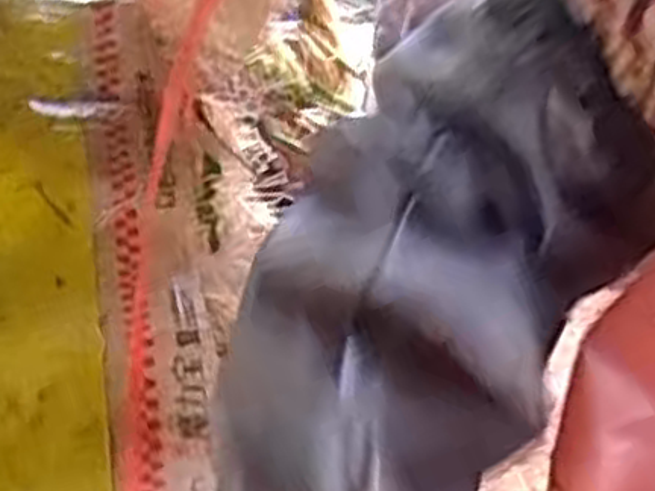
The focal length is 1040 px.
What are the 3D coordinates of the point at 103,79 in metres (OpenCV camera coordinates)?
(-0.160, -0.120, 0.746)

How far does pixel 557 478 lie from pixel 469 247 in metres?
0.090

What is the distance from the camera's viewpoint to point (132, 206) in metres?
0.672

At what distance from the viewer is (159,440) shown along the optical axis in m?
0.579

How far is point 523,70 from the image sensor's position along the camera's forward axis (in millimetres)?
342

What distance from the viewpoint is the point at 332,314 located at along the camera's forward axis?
32.4 cm

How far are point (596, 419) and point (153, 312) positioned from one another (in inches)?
12.50

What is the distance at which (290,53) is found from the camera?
0.978 metres

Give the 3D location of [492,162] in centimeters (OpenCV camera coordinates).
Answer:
(4.5, -2.3, 33.7)

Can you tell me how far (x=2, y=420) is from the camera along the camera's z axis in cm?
56.0

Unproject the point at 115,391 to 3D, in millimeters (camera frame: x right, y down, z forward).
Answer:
(-119, 83, 583)

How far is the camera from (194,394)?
23.41 inches

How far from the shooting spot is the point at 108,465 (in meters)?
0.564

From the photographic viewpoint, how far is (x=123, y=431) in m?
0.575
